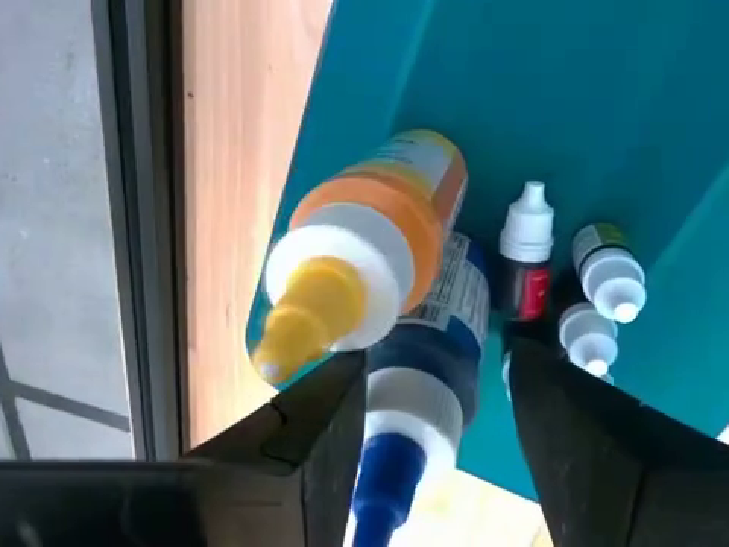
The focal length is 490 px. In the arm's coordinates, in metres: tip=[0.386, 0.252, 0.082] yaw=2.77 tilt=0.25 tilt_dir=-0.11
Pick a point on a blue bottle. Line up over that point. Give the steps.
Blue bottle: at (416, 403)
Where the gripper would land: (455, 328)
Gap right in the picture ≈ -0.005 m
Gap up in the picture ≈ -0.005 m
Picture right, in the arm's axes = (cos(yaw), sin(yaw)) = (cos(2.77), sin(2.77)) = (-0.932, 0.363)
Picture up, in the arm's axes = (-sin(yaw), cos(yaw)) = (-0.363, -0.932)
Move = gap right · picture right + gap up · picture up = -0.005 · (-0.932, 0.363) + (-0.005) · (-0.363, -0.932) = (0.006, 0.003) m
Target = tip + move = (0.386, 0.252) + (0.006, 0.003) = (0.392, 0.255) m
Length of the move = √(0.006² + 0.003²) = 0.007 m
Lined up to begin with (within 0.02 m)? 0.007 < 0.02, so yes
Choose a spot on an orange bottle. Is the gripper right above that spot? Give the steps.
Orange bottle: at (374, 249)
Where the gripper would land: (455, 328)
Gap right in the picture ≈ -0.012 m
Gap up in the picture ≈ 0.030 m
Picture right, in the arm's axes = (cos(yaw), sin(yaw)) = (cos(2.77), sin(2.77)) = (-0.932, 0.363)
Picture up, in the arm's axes = (-sin(yaw), cos(yaw)) = (-0.363, -0.932)
Move = gap right · picture right + gap up · picture up = -0.012 · (-0.932, 0.363) + 0.030 · (-0.363, -0.932) = (0.000, -0.032) m
Target = tip + move = (0.386, 0.252) + (0.000, -0.032) = (0.386, 0.220) m
Length of the move = √(0.000² + (-0.032)²) = 0.032 m
Lined up (within 0.02 m)? 0.032 ≥ 0.02, so no
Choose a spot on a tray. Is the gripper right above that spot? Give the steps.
Tray: at (640, 123)
Where the gripper would land: (455, 328)
Gap right in the picture ≈ 0.048 m
Gap up in the picture ≈ 0.044 m
Picture right, in the arm's axes = (cos(yaw), sin(yaw)) = (cos(2.77), sin(2.77)) = (-0.932, 0.363)
Picture up, in the arm's axes = (-sin(yaw), cos(yaw)) = (-0.363, -0.932)
Move = gap right · picture right + gap up · picture up = 0.048 · (-0.932, 0.363) + 0.044 · (-0.363, -0.932) = (-0.061, -0.024) m
Target = tip + move = (0.386, 0.252) + (-0.061, -0.024) = (0.325, 0.228) m
Length of the move = √((-0.061)² + (-0.024)²) = 0.066 m
Lined up (within 0.02 m)? 0.066 ≥ 0.02, so no
